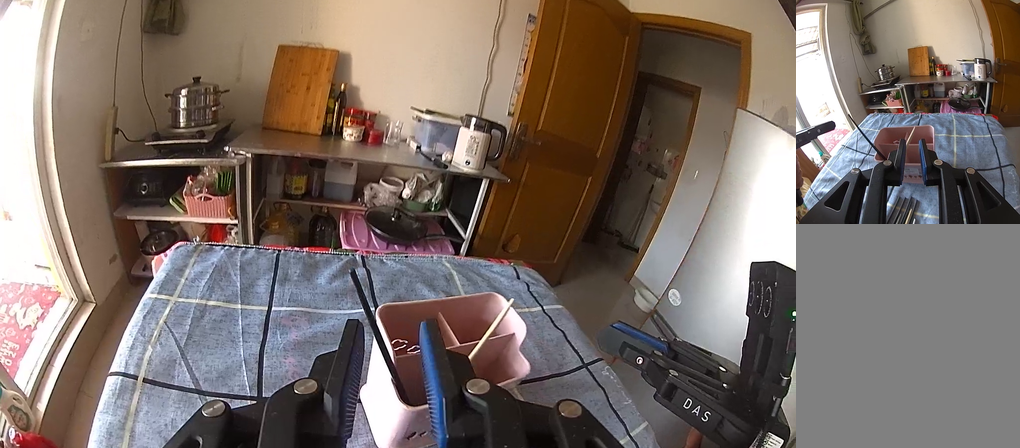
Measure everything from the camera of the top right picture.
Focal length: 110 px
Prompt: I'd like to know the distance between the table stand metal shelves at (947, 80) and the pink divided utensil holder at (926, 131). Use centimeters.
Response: About 98.1 cm, straight-line.

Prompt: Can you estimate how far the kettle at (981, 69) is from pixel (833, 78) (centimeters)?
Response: About 179.1 cm.

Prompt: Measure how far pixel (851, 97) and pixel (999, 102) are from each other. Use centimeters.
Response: 205.9 cm

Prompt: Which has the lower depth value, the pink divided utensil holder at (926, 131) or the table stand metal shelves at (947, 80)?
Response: The pink divided utensil holder, it seems.

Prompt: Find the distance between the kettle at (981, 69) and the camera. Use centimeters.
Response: Roughly 83.6 cm from the viewpoint.

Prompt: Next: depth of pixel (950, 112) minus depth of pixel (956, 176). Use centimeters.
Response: by 117.8 cm

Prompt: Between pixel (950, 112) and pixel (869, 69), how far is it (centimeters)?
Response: The distance is about 145.4 cm.

